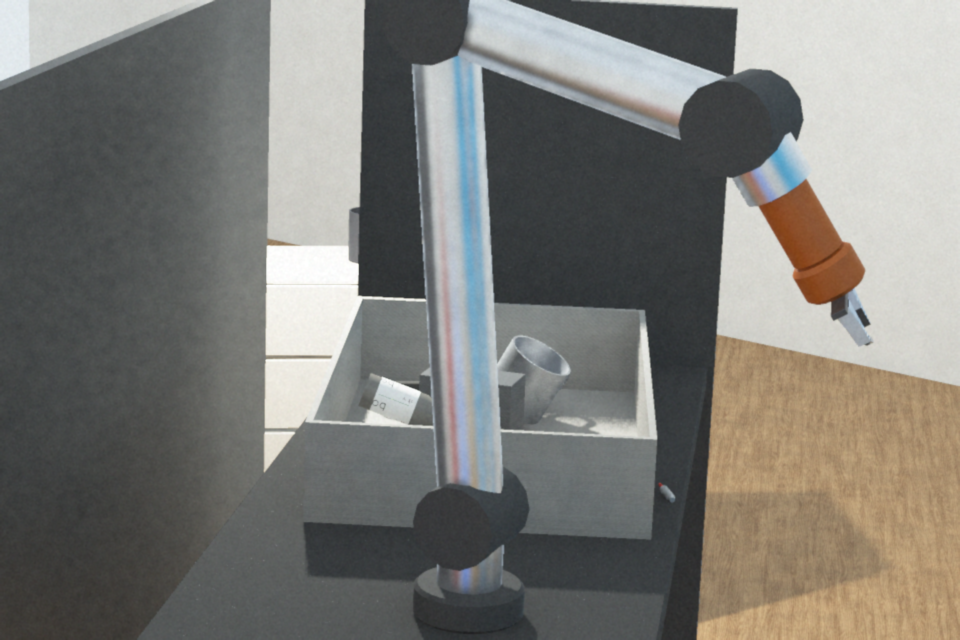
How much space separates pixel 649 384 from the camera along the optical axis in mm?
2792

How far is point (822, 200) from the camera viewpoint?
6164 millimetres

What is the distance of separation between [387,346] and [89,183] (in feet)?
2.475

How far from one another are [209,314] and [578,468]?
2.331ft

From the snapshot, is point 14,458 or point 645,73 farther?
point 14,458

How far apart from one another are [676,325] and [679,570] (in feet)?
1.241

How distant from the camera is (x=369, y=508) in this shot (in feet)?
8.566

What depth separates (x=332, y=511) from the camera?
2614 millimetres

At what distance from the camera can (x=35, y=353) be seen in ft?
7.776

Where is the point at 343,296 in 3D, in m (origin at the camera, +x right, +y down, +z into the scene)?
(-0.241, -0.041, 4.013)

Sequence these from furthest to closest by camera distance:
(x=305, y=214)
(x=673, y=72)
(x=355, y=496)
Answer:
1. (x=305, y=214)
2. (x=355, y=496)
3. (x=673, y=72)

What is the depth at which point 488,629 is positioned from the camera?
2.310 metres

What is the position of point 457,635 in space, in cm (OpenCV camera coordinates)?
(-2.3, 32.0, 230.6)

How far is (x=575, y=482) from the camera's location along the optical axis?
2.592m

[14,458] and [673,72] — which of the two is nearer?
[673,72]

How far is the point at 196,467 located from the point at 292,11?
168.86 inches

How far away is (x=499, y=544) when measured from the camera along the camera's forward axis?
2309mm
